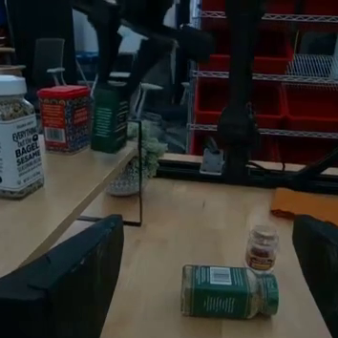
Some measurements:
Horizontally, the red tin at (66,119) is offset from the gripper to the left.
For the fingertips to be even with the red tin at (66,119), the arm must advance 29.0 centimeters.
